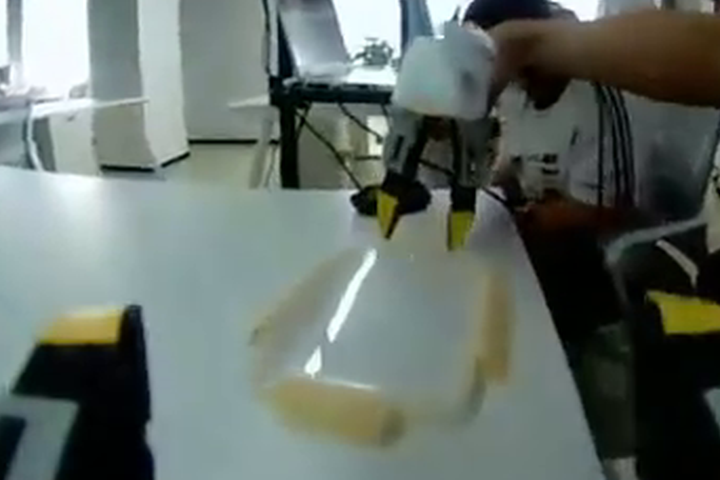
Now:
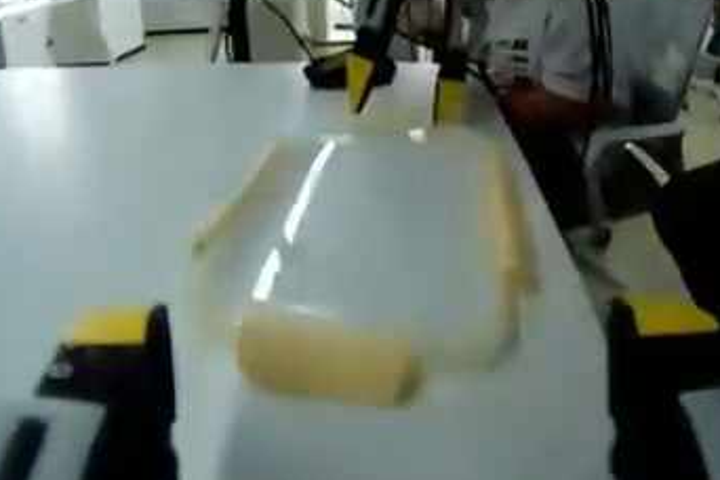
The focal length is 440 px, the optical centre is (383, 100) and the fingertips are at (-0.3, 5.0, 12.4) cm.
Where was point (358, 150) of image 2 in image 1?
[388, 269]
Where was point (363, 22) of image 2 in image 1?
[389, 165]
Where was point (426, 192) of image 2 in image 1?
[436, 303]
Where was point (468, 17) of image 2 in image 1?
[474, 158]
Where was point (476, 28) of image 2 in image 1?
[482, 165]
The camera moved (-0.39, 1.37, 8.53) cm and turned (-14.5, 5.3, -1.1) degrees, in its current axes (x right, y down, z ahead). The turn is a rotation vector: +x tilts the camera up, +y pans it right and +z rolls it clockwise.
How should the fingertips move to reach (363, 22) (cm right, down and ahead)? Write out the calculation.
Match in image 1: (389, 165)
Lens distortion: too large to triangulate
Depth ≈ 34.1 cm
Right of the camera ≈ -1.6 cm
Down from the camera ≈ -6.2 cm
Offset = (right, down, depth) - fingertips = (-1.6, -6.2, 34.1) - (-0.3, 5.0, 12.4) = (-1.3, -11.2, 21.7) cm
Between the fingers? no
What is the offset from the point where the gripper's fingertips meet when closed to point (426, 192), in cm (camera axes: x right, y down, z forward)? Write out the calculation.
Match in image 1: (436, 303)
Lens distortion: too large to triangulate
Depth ≈ 28.4 cm
Right of the camera = (x - centre x) · depth / focal length = (426 - 383) · 28.4 / 440 = 2.8 cm
Down from the camera = (y - centre y) · depth / focal length = (192 - 100) · 28.4 / 440 = 5.9 cm
Offset = (right, down, depth) - fingertips = (2.8, 5.9, 28.4) - (-0.3, 5.0, 12.4) = (3.1, 0.9, 16.0) cm
Between the fingers? no
